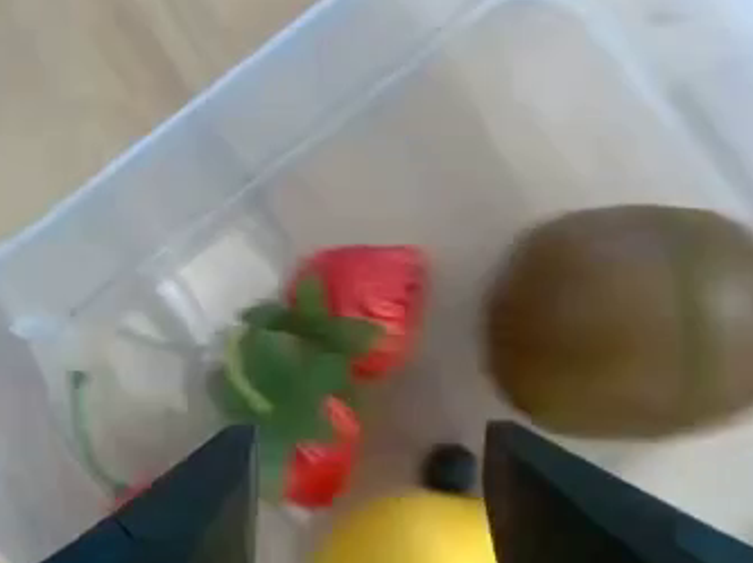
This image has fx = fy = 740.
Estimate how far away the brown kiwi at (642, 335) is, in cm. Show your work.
Real size ≈ 4.9 cm
Edges: (642, 206), (642, 439)
Size in the image = 439 - 206 = 233 px
Depth = focal length * real size / size in the image = 740 * 4.9 / 233 = 15.6 cm
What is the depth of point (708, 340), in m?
0.143
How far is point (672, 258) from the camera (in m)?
0.144
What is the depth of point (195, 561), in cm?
6.9
